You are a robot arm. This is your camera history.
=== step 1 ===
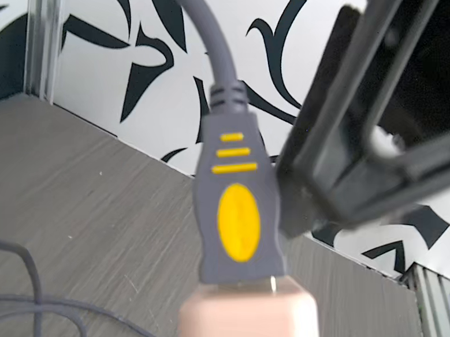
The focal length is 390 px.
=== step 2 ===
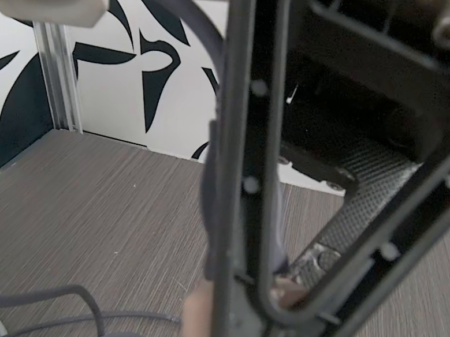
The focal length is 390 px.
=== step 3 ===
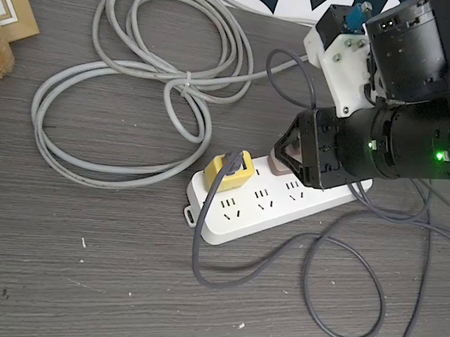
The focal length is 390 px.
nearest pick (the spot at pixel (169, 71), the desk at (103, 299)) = the desk at (103, 299)
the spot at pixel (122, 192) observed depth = 17 inches
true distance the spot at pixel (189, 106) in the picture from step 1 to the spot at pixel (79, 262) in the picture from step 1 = 13 inches
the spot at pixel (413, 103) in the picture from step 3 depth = 11 inches
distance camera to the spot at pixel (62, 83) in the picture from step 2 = 28 inches
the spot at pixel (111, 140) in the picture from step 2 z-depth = 28 inches
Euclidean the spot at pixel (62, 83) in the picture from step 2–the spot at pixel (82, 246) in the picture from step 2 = 13 inches
